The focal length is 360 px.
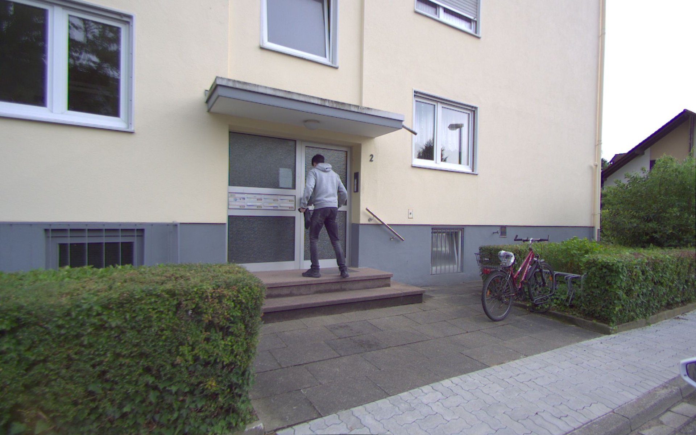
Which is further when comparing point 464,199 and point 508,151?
point 508,151

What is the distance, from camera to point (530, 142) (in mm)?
8598

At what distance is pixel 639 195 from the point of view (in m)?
7.92

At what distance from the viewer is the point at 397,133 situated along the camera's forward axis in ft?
21.3

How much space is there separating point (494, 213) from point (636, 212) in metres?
2.75

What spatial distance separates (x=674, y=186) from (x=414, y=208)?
5446 millimetres

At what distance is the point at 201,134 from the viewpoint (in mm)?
4789

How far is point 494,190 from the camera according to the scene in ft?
26.1

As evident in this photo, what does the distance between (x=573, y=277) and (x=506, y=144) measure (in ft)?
11.2

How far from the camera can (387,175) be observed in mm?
6393

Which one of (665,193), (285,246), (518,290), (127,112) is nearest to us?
(127,112)

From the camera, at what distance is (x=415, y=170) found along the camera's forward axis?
6.75 meters

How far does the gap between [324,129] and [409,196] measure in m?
2.04

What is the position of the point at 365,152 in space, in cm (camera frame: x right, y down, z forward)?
(26, -113, 618)

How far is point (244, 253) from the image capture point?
5.37 meters

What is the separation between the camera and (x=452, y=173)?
7.25m

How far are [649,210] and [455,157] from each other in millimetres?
4335

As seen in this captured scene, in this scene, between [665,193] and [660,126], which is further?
[660,126]

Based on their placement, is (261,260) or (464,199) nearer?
(261,260)

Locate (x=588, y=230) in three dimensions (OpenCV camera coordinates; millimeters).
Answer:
(6762, 279, 10140)

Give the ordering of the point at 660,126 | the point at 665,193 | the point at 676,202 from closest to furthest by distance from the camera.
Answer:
the point at 676,202
the point at 665,193
the point at 660,126

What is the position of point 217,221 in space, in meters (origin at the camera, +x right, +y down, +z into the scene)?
(-1.84, 0.02, 4.92)

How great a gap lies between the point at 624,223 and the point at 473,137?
354 centimetres
